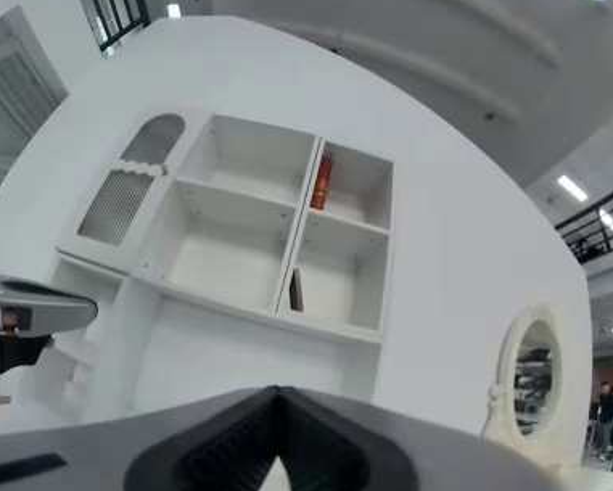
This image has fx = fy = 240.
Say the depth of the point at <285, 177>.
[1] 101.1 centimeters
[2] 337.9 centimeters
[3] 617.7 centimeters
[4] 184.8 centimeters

1

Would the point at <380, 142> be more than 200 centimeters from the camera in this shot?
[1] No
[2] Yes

1

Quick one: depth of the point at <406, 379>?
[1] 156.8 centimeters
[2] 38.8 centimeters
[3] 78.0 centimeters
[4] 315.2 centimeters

3

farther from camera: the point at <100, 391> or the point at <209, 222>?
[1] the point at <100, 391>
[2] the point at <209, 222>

2

